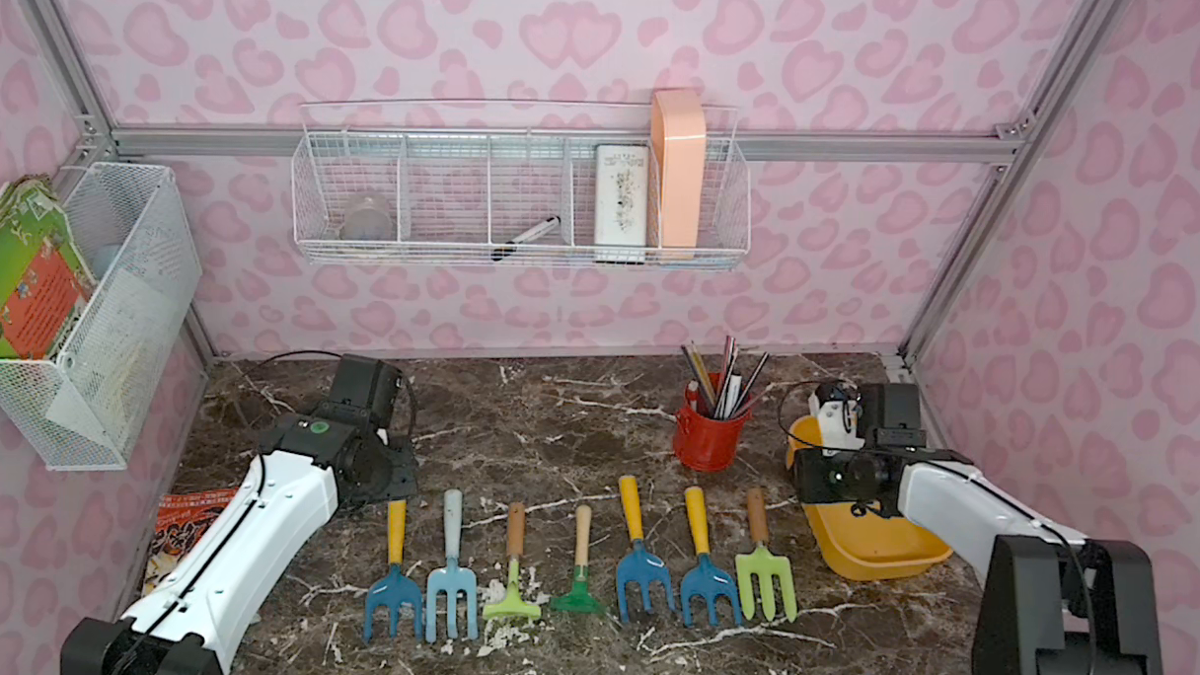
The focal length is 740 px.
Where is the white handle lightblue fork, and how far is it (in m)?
(452, 579), 0.972 m
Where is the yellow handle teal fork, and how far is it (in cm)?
(391, 589), 96.4 cm
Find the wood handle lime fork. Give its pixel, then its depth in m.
(762, 562), 0.985 m
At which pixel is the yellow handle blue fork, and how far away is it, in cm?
(639, 565), 97.9 cm
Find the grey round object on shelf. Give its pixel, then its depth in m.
(365, 223), 0.979 m
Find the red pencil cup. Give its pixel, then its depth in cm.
(705, 443), 105.0 cm
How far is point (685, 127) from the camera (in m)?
0.83
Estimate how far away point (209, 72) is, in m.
0.92
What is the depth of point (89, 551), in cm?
95.9
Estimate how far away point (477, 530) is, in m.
1.02
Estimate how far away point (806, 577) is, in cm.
97.1
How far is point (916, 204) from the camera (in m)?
1.07
